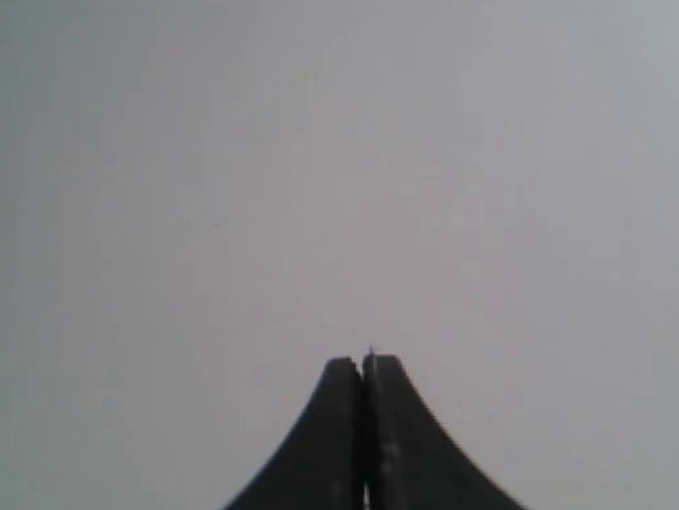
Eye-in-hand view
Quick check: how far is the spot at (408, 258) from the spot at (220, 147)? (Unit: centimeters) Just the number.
12.9
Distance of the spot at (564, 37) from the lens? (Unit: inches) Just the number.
13.8
